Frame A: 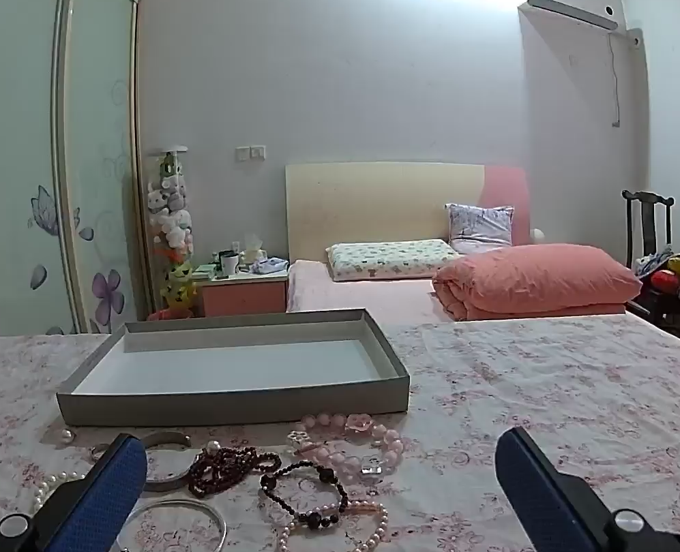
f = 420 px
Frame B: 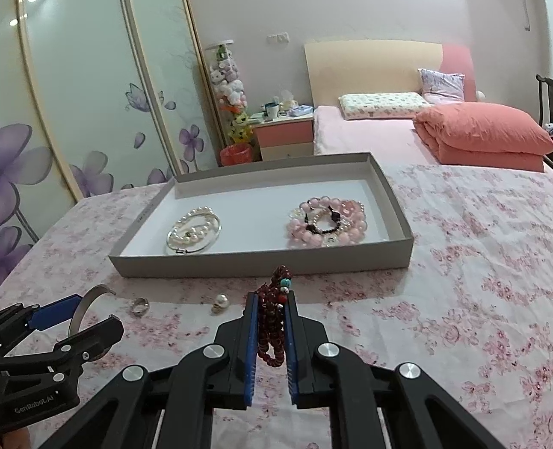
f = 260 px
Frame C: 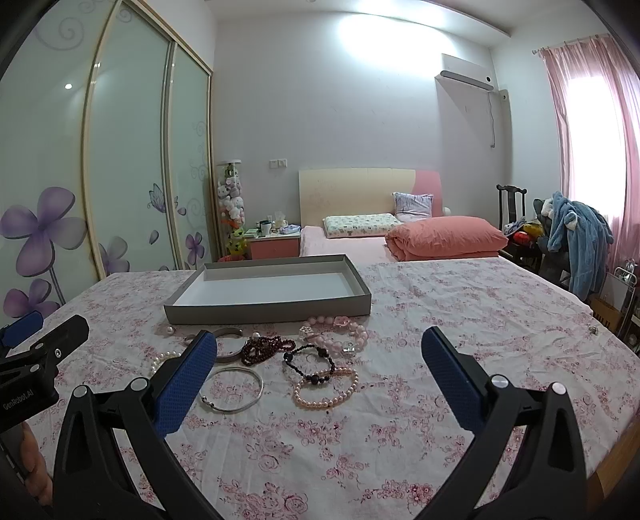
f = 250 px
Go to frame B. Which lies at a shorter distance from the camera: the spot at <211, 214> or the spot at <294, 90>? the spot at <211, 214>
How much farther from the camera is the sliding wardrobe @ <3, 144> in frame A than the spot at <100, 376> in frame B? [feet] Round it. 3 ft
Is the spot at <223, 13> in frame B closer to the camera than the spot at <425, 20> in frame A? yep
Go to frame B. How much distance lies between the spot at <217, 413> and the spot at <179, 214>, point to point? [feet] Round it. 1 ft
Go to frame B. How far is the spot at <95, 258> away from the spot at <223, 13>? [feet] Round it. 8 ft
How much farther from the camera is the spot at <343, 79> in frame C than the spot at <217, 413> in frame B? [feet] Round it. 6 ft
